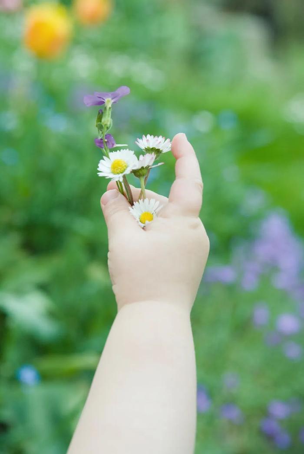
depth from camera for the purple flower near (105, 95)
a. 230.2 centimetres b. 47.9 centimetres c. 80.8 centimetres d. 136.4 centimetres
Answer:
b.
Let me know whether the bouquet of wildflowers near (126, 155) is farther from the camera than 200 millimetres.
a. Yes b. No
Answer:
a.
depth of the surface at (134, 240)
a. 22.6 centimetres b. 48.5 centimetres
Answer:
b.
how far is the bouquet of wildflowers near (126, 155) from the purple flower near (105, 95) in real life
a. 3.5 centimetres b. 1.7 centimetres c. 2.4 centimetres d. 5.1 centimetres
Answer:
a.
